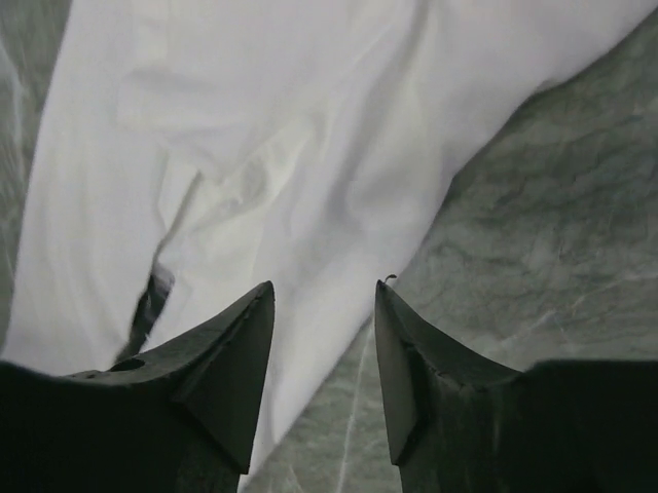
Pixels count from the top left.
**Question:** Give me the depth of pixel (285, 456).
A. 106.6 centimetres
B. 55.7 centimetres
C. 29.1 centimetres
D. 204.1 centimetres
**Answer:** C

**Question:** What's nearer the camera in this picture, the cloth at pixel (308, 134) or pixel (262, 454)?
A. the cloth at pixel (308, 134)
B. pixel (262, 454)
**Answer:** A

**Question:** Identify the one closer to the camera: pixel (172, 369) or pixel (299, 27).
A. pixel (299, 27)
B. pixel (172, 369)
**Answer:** B

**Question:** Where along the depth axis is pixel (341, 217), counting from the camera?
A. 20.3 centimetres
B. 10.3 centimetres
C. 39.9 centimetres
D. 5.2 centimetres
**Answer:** A

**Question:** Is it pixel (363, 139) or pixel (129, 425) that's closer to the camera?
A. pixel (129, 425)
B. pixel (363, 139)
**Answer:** A

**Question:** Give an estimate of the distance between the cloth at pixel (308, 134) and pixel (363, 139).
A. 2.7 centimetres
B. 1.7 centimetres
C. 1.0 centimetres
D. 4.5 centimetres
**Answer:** A

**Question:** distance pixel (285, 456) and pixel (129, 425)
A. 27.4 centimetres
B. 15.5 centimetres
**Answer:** A

